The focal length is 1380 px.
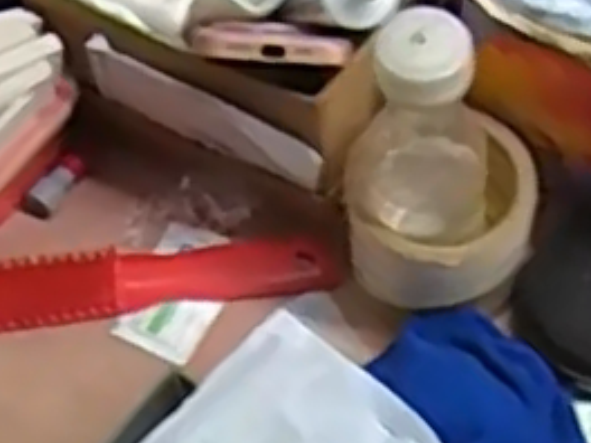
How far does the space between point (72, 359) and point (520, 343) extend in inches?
8.95

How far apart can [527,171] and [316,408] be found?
0.500ft

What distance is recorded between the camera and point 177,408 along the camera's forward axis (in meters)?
0.64

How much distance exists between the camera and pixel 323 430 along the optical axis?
59.3 cm

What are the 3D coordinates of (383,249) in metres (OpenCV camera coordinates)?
(0.042, 0.013, 0.658)

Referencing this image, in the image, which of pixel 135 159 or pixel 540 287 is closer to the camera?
pixel 540 287

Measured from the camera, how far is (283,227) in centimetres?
72.6

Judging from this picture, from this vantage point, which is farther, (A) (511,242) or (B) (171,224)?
(B) (171,224)

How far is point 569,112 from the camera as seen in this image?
27.14 inches

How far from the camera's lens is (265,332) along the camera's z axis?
0.64 m

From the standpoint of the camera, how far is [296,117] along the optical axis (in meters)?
0.66

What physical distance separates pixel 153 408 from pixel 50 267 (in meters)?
0.12

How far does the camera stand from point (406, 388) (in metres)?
0.65

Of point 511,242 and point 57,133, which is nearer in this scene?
point 511,242

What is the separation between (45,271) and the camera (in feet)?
2.37

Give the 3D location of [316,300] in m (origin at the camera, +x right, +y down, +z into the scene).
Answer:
(0.011, 0.041, 0.714)

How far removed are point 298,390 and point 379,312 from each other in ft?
0.42

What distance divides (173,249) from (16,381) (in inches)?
4.15

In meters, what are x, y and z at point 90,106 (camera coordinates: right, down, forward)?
(-0.109, -0.062, 0.744)

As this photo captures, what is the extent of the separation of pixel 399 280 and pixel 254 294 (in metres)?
0.09

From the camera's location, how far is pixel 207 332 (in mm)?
709
